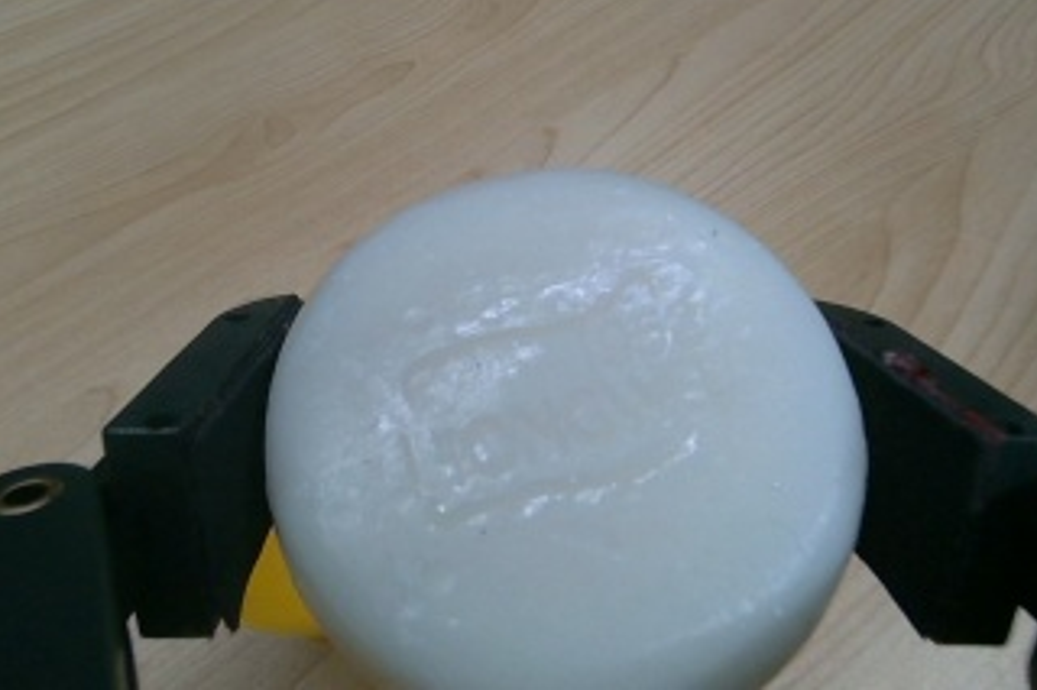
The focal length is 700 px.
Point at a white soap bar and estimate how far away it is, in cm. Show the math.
Pixel: (565, 438)
Opposite edges: (267, 430), (860, 430)
Size in pixels = 860 - 267 = 593 px
Real size ≈ 6.0 cm
Distance = focal length · real size / size in pixels = 700 · 6.0 / 593 = 7.1 cm
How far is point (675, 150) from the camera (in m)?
0.250
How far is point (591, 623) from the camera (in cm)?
6.0
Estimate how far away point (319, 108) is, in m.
0.256
